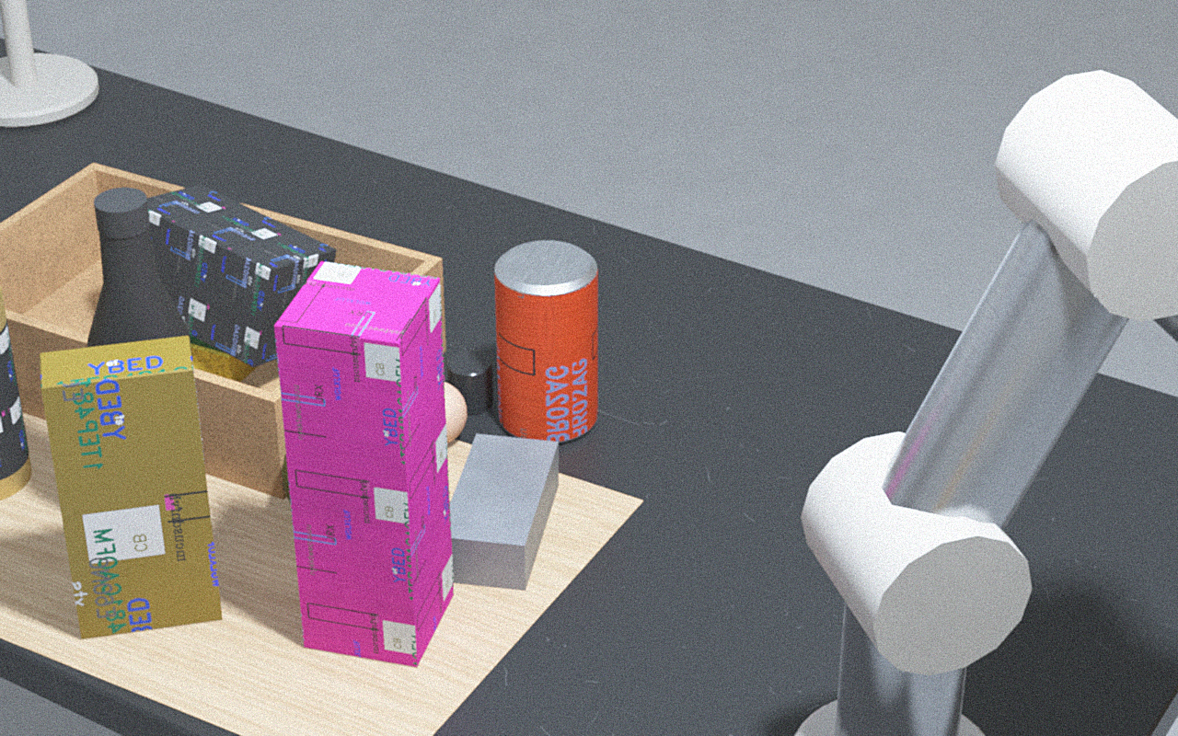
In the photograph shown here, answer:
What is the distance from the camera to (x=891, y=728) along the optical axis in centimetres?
114.1

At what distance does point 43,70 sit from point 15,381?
59.1 cm

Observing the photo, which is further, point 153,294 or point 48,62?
point 48,62

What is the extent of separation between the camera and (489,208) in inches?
69.43

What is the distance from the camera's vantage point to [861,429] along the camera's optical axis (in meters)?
1.508

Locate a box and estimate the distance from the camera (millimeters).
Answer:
[367,460], 1231 millimeters

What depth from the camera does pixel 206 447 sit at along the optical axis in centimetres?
145.2

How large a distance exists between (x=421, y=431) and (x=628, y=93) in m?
2.127

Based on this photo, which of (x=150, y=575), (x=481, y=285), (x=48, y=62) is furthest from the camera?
(x=48, y=62)

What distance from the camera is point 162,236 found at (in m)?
1.518

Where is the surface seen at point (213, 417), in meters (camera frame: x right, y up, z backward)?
(-0.238, -0.031, -1.435)

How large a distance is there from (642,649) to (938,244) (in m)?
1.714

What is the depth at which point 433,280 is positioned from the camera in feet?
4.055

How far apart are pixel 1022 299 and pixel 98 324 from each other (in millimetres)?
563

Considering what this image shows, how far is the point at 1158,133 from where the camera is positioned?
1002 mm

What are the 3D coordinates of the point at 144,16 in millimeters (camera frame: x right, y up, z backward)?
(-698, 553, -3558)

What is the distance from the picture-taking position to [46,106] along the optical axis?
6.181 ft

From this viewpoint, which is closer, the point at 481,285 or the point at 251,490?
the point at 251,490
